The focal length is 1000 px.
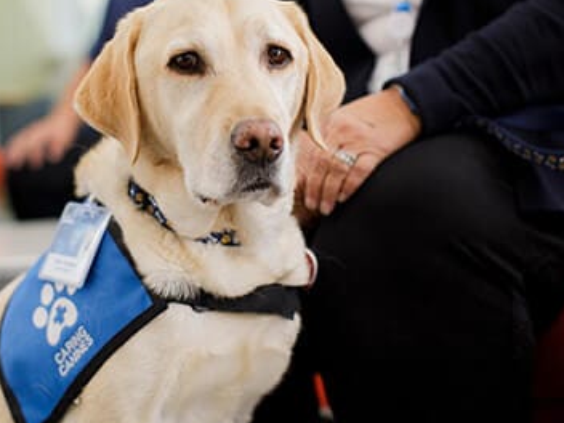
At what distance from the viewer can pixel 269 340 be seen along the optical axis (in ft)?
4.08

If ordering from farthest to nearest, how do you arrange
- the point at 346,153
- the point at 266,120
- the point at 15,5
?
the point at 15,5, the point at 346,153, the point at 266,120

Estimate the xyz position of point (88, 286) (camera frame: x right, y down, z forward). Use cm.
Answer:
(-23, 9, 120)

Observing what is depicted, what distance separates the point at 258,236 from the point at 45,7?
4.71 metres

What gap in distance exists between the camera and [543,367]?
145 cm

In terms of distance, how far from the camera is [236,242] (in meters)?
1.26

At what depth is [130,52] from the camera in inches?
48.1

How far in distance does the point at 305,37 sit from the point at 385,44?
30 centimetres

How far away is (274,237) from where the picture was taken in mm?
1288

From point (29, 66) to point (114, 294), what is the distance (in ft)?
15.5

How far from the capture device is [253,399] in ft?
4.25

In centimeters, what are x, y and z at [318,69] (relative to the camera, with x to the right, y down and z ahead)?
(5, -18, 128)

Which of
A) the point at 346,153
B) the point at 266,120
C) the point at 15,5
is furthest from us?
the point at 15,5

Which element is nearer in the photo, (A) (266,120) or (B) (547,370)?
(A) (266,120)

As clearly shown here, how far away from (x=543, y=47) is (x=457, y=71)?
0.41 ft

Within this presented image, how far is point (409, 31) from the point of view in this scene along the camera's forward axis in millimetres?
1525

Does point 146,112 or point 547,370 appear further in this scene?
point 547,370

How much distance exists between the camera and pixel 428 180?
1322 mm

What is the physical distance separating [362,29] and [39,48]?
4363mm

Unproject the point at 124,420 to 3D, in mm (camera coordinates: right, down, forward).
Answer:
(-182, 241, 1155)

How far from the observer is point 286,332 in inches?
50.0

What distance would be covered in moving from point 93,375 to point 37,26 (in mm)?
4784

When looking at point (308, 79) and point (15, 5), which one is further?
point (15, 5)
